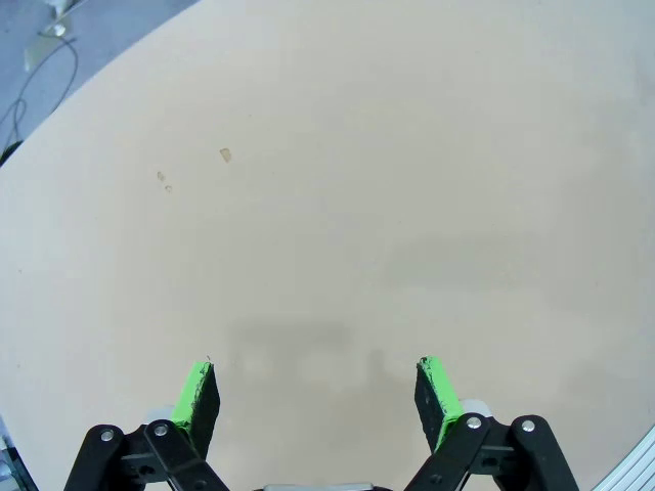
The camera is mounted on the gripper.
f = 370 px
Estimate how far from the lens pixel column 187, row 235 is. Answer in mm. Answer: 270 millimetres
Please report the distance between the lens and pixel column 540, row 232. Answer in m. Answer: 0.248 metres
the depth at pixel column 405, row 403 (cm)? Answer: 24.4 centimetres
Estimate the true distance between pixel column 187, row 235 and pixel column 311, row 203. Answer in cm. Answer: 9.8 centimetres
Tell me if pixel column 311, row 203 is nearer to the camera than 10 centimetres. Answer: No
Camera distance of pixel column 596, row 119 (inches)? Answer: 9.8 inches
